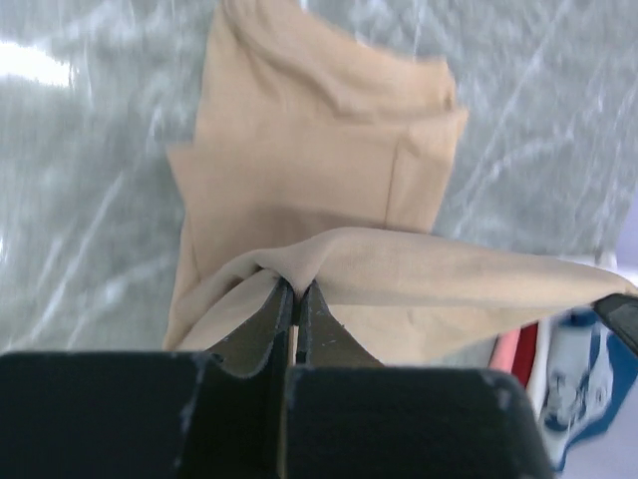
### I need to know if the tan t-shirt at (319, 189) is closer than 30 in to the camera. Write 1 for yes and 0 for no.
1

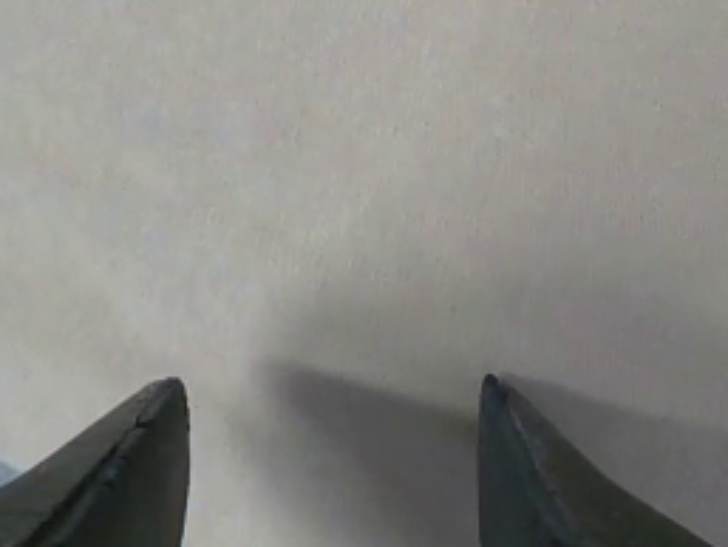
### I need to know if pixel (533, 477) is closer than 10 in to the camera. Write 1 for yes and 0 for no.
1

